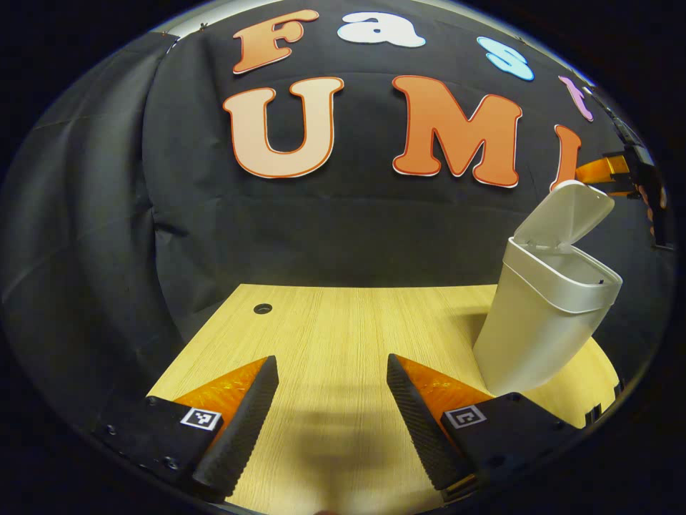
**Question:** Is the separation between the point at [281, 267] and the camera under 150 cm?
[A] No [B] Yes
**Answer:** [B] Yes

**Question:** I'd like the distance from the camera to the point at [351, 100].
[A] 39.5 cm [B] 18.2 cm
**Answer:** [A] 39.5 cm

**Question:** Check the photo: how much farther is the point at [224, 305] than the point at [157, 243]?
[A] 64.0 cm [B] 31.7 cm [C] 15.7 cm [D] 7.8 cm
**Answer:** [C] 15.7 cm

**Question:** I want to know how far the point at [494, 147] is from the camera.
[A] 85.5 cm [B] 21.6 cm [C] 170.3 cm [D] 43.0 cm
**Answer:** [D] 43.0 cm

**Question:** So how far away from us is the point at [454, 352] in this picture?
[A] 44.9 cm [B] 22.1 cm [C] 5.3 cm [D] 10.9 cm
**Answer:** [A] 44.9 cm

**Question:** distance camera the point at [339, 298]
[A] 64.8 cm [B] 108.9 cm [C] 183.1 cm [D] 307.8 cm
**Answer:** [A] 64.8 cm

